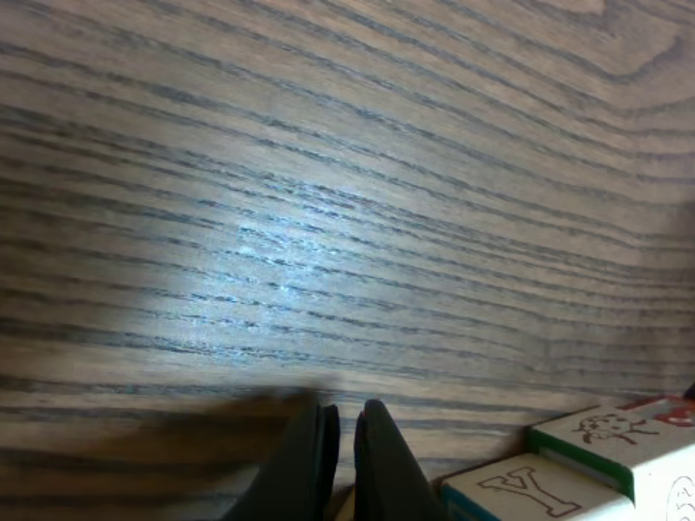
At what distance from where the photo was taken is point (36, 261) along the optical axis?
83 millimetres

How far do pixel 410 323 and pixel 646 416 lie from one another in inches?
3.05

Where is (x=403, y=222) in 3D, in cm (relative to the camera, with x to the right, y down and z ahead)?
(1.3, -0.9, 11.5)

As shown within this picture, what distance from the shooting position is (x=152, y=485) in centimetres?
9.1

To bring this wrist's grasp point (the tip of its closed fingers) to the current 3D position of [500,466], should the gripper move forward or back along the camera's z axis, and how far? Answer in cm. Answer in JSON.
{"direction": "forward", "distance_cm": 2.8}

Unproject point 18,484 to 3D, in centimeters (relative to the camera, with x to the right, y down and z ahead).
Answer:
(-5.9, 4.0, 8.1)

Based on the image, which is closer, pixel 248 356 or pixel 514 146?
pixel 248 356

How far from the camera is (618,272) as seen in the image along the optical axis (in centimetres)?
14.8

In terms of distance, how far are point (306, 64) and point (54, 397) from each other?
8.5cm

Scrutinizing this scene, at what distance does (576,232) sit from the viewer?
0.140 m

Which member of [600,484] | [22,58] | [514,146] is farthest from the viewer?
[514,146]

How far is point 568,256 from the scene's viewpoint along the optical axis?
0.456ft

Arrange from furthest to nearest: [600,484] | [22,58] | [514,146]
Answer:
[514,146] → [600,484] → [22,58]

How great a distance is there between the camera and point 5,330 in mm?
80

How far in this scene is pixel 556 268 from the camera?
0.449 feet

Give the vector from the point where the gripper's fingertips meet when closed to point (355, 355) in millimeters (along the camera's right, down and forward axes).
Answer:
(6, -12, 15)

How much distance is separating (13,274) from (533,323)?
0.124 metres

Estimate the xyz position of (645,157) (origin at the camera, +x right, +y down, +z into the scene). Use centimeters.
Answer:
(9.6, -3.3, 15.4)

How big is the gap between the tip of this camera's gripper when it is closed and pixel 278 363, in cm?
1.7

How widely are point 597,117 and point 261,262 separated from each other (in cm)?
11.3

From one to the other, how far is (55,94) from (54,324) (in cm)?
4.2

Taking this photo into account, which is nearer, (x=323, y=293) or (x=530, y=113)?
(x=323, y=293)

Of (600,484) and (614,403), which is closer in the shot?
(600,484)

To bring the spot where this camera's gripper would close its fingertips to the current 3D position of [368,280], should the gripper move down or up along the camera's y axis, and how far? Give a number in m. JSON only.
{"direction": "up", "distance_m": 0.029}

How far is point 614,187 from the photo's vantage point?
14.7cm

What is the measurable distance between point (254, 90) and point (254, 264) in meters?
0.037

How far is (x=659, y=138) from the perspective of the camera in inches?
6.18
